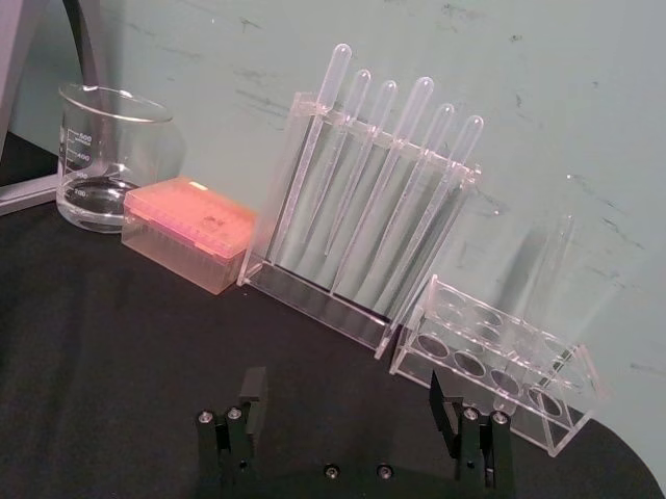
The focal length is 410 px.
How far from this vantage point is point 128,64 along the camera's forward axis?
428mm

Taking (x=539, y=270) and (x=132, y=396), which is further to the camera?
(x=539, y=270)

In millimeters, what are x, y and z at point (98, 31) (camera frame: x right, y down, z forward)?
(-214, -202, 375)

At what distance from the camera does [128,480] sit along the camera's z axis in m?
0.217

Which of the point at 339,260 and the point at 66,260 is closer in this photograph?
the point at 66,260

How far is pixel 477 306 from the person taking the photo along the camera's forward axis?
1.300 feet

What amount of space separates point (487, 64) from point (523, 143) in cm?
7.2

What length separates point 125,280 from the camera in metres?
0.348

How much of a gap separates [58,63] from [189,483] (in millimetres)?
466

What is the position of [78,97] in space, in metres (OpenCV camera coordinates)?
(-0.232, -0.141, 0.374)

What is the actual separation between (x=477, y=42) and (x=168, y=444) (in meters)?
0.366

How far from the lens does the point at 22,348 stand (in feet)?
0.850

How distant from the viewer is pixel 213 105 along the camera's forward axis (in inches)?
16.36

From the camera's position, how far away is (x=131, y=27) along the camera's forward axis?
413mm

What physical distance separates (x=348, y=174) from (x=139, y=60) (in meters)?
0.250

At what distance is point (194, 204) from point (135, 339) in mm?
148

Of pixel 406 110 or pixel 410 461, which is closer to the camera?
pixel 410 461

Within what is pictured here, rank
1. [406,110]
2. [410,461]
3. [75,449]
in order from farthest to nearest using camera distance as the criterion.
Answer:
1. [406,110]
2. [410,461]
3. [75,449]

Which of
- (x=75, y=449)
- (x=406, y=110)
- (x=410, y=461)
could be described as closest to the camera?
(x=75, y=449)

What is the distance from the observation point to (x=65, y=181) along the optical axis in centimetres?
37.0

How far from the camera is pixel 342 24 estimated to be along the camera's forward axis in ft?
1.157

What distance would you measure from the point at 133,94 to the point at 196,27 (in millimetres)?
105

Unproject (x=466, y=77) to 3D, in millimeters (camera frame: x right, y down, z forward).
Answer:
(113, -144, 339)
